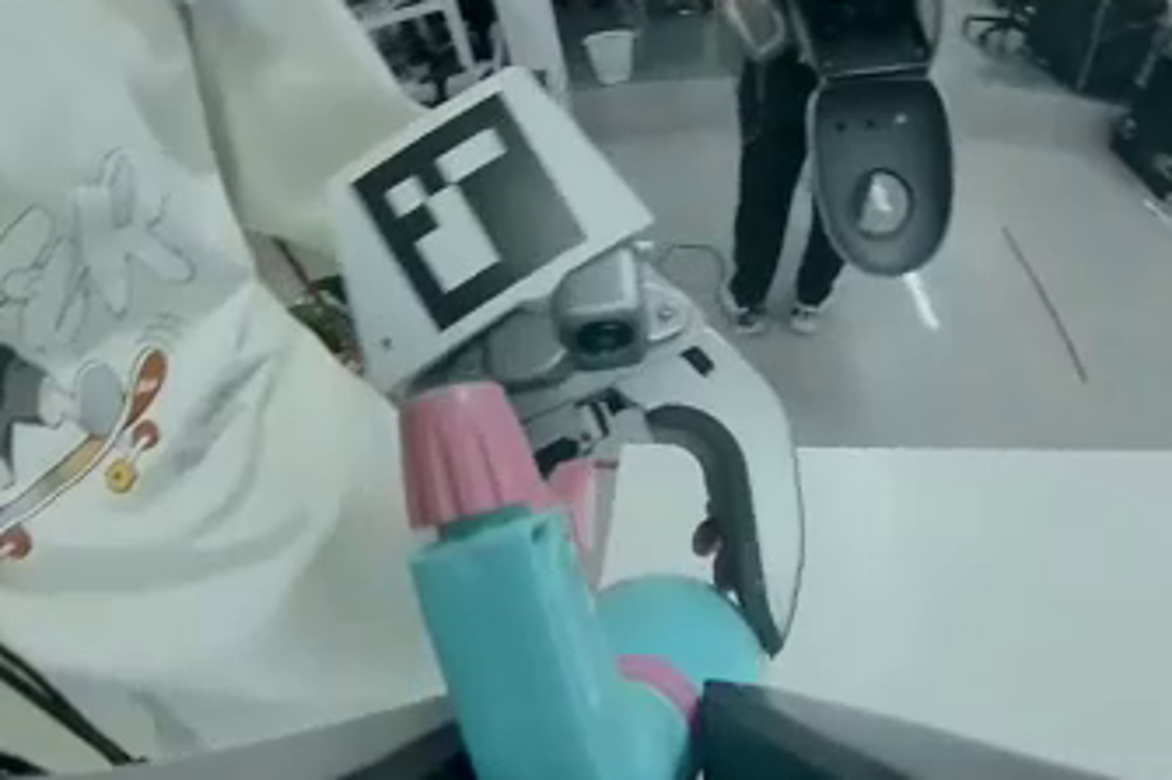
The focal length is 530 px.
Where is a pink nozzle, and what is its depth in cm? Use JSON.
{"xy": [467, 463], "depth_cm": 6.1}
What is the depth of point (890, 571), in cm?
53.4
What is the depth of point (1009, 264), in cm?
188.3
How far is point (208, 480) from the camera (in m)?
0.210
